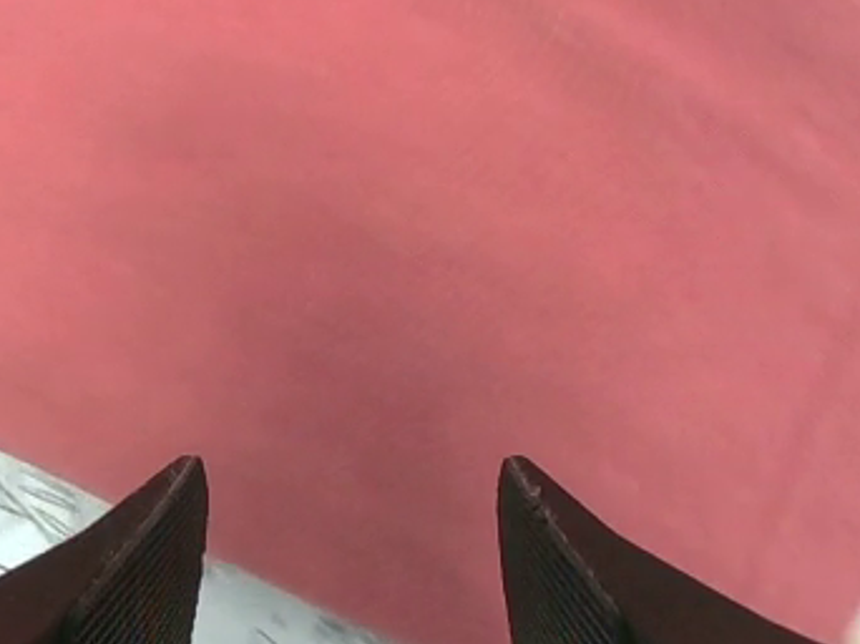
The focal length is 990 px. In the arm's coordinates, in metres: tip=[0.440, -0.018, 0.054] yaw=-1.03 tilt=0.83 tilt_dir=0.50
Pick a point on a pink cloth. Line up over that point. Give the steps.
Pink cloth: pixel (353, 122)
Where the gripper would land: (342, 444)
Gap right in the picture: about 0.002 m
Gap up in the picture: about 0.061 m
Picture right, in the arm's axes = (cos(yaw), sin(yaw)) = (cos(-1.03), sin(-1.03)) = (0.515, -0.857)
Picture up, in the arm's axes = (-sin(yaw), cos(yaw)) = (0.857, 0.515)
Move = gap right * picture right + gap up * picture up = 0.002 * (0.515, -0.857) + 0.061 * (0.857, 0.515) = (0.053, 0.030) m
Goal = tip + move = (0.440, -0.018) + (0.053, 0.030) = (0.493, 0.012) m
Length of the move = sqrt(0.053^2 + 0.030^2) = 0.061 m
Lined up before the move (within 0.02 m)? 0.061 >= 0.02, so no
